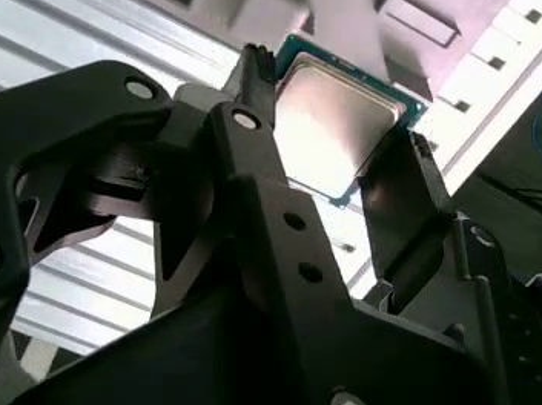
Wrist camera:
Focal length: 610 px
### Looking at this photo, what's the depth of the cpu located at (326, 115)? Measure in millimeters. A rough figure will do. Use a full sentence.
The cpu located at (326, 115) appears at a camera distance of 147 mm.

### How far away does the spot at (403, 103) sit from the point where this was shot? Measure in millimeters. A rough figure will do. Use a full sentence.
The camera sees the spot at (403, 103) at a depth of 146 mm.

### Quick check: how far is the cpu located at (326, 115) from the spot at (403, 103)? Measure in millimeters. A rough figure will do. Use a full sentence.
Taking depth into account, the cpu located at (326, 115) and the spot at (403, 103) are 19 mm apart.

### How far away does the spot at (358, 252) sit from the point where this was shot? Measure in millimeters. A rough figure will do. Use a full sentence.
From where the picture was taken, the spot at (358, 252) is about 532 mm away.

